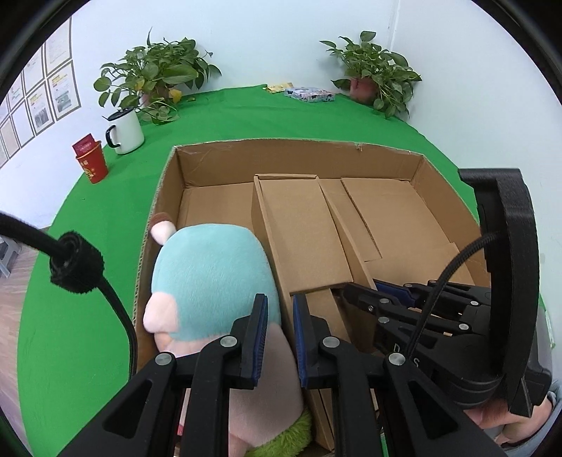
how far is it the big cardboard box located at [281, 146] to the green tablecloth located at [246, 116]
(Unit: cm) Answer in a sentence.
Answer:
I'd say 35.2 centimeters.
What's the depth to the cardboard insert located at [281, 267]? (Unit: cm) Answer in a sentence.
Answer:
The camera is 17.4 centimeters from the cardboard insert located at [281, 267].
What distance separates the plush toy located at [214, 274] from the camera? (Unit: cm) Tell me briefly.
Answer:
Roughly 11.3 centimeters from the viewpoint.
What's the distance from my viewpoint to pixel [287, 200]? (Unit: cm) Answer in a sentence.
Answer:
It's about 21.2 centimeters away.
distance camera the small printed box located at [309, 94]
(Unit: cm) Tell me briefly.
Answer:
Somewhere near 66.8 centimeters.
